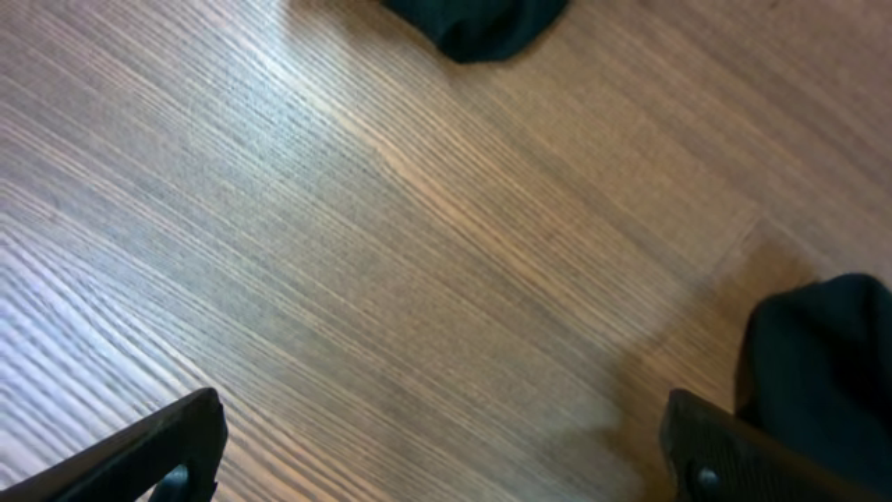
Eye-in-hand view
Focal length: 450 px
To aim directly at the dark cloth located at [481, 29], the end effector must shift, in its own camera frame, up.
The dark cloth located at [481, 29] lies to the gripper's right.
Ignoring sideways offset, the dark cloth located at [481, 29] is ahead of the fingertips along the gripper's axis by 13.4 cm.
